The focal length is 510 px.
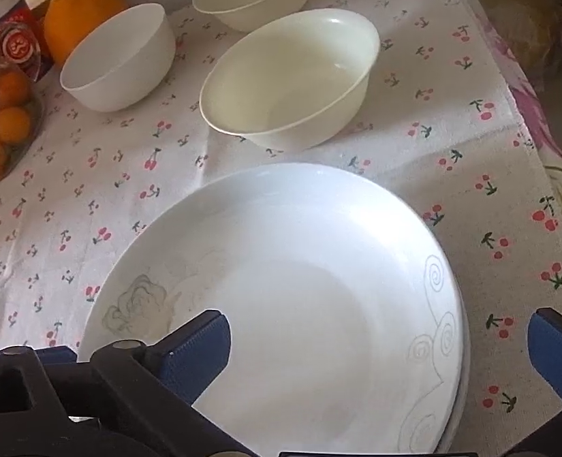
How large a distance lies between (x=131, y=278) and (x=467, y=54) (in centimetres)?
23.3

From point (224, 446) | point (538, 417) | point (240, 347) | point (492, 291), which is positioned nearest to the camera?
point (224, 446)

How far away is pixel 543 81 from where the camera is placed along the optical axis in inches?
24.39

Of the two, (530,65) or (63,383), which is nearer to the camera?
(63,383)

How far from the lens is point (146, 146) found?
0.373m

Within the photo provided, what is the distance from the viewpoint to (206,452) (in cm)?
6.5

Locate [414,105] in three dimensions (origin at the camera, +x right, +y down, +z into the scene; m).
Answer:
(0.077, -0.072, 0.283)

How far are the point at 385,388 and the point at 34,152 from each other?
1.299 feet

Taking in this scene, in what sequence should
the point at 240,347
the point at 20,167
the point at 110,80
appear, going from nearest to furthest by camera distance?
the point at 240,347 < the point at 110,80 < the point at 20,167

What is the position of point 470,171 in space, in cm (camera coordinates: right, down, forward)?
(9.4, -2.8, 24.0)

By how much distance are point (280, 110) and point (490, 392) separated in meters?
0.223

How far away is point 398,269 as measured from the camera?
19.7 cm

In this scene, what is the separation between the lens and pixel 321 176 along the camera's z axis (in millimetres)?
224

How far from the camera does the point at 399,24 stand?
0.333 metres

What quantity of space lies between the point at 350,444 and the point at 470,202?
0.127m

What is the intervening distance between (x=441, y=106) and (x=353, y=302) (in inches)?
5.13

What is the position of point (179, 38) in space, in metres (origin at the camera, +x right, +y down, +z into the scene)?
(-0.101, -0.176, 0.453)

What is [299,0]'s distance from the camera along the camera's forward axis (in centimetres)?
37.6

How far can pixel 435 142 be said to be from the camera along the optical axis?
0.257 m

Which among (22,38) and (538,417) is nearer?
(538,417)

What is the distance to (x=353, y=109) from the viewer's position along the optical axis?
27.6cm

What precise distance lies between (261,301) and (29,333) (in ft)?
0.627

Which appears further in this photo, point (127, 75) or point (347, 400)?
point (127, 75)
